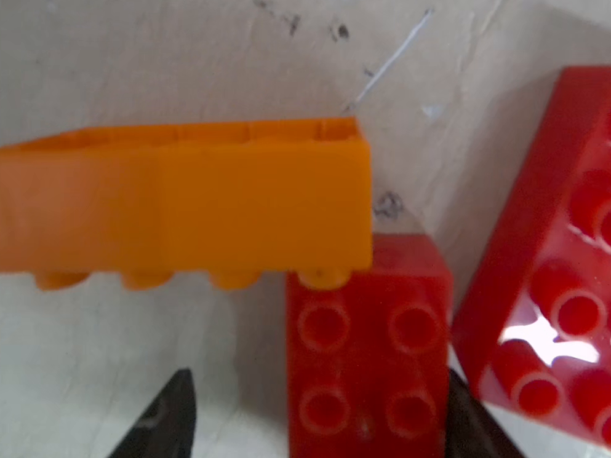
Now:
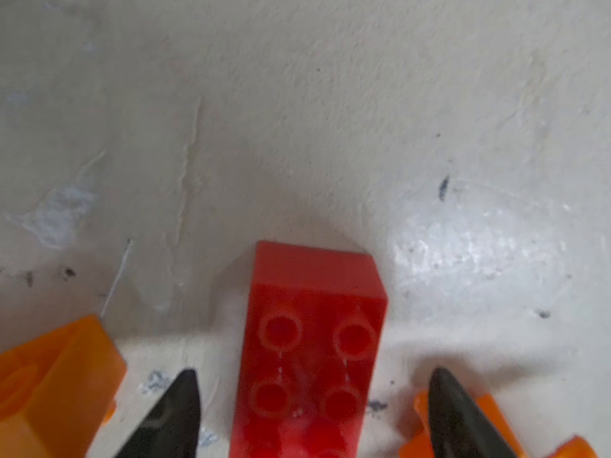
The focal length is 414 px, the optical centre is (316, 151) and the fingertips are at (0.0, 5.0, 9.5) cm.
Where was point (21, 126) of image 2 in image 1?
out of view
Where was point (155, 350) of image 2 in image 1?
[401, 166]
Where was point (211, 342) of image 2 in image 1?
[471, 176]
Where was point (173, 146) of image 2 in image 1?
out of view
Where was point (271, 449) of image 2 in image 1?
[596, 305]
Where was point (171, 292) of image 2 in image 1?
[449, 95]
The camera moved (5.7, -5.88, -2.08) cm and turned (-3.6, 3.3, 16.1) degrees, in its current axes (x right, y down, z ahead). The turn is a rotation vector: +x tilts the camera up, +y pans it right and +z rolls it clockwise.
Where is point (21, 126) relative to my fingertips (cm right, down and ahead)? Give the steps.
Match in image 1: out of view, so can't triangulate
Depth by eye ≈ 9.8 cm
Right of the camera = (x - centre x) * depth / focal length = (21 - 316) * 9.8 / 414 = -7.0 cm
Down from the camera = (y - centre y) * depth / focal length = (126 - 151) * 9.8 / 414 = -0.6 cm
Offset = (right, down, depth) - fingertips = (-7.0, -0.6, 9.8) - (0.0, 5.0, 9.5) = (-7.0, -5.6, 0.3) cm
Would closing now pinch that exact spot? no
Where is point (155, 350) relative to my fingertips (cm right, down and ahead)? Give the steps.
Match in image 1: (401, 166)
Lens distortion: small
Corrected for the turn = (401, 166) rotated by (3.6, -3.3, -16.1) degrees = (374, 120)
Disparity in y = 120 - 350 = -230 px
Pixels from centre = 120 - 151 = -31 px
Depth = (focal length * move down - pixels from centre * move ahead) / disparity = (414 * (-5.88) - (-31) * (-2.08)) / (-230) = (-2434.32 - 64.48) / (-230) = -2498.8 / (-230) = 10.9 cm
Right of the camera ≈ -4.2 cm
Down from the camera ≈ 4.9 cm
Offset = (right, down, depth) - fingertips = (-4.2, 4.9, 10.9) - (0.0, 5.0, 9.5) = (-4.2, -0.1, 1.4) cm
Would closing now pinch that exact spot? maybe
